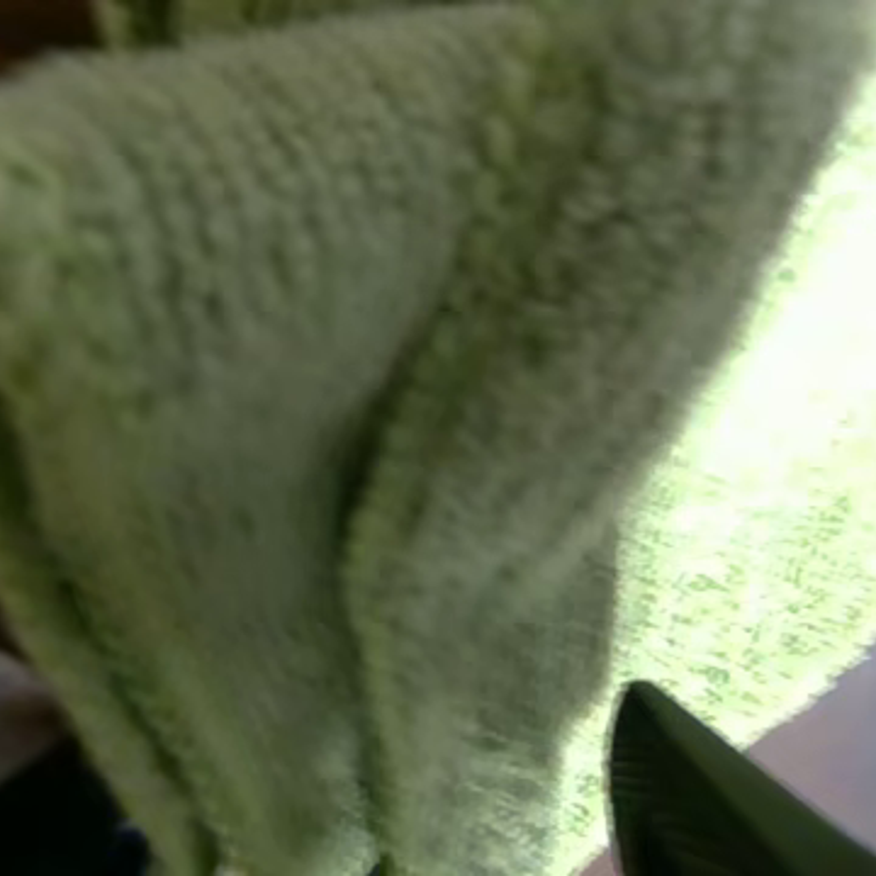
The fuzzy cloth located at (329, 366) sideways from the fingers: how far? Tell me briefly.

Looks like 0.004 m left.

